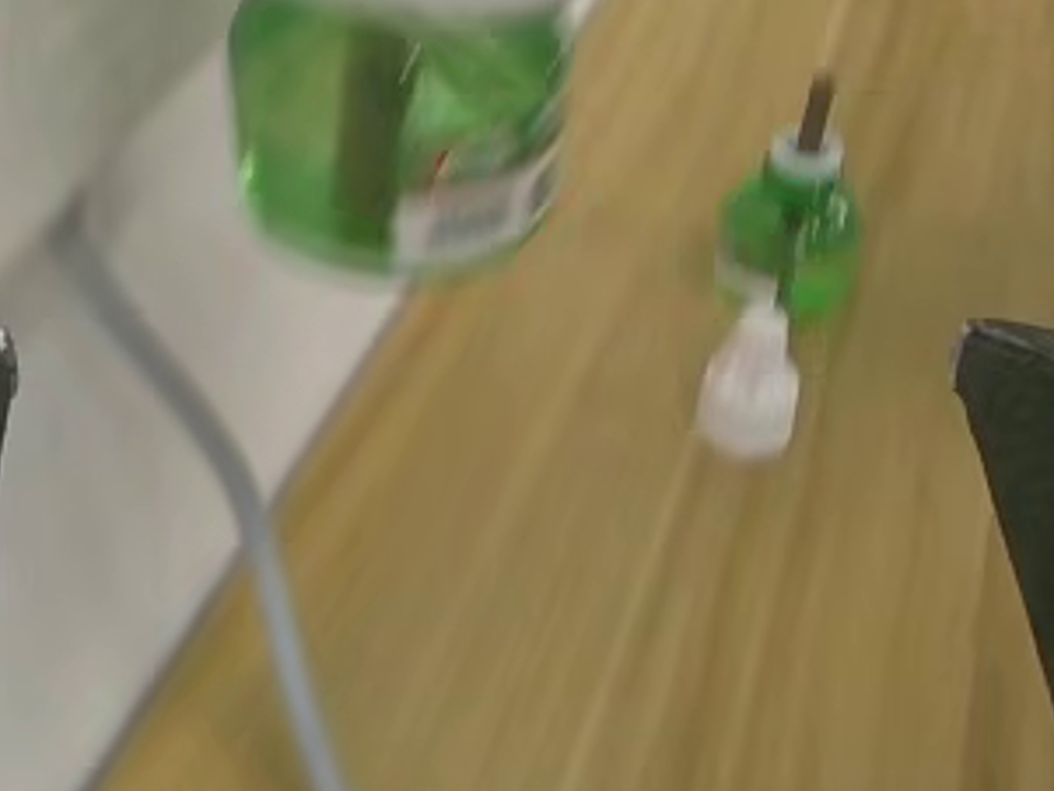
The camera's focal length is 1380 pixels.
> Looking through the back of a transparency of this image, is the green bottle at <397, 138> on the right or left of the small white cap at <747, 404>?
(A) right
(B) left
(A) right
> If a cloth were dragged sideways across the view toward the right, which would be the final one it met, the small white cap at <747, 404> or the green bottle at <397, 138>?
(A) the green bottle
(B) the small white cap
(B) the small white cap
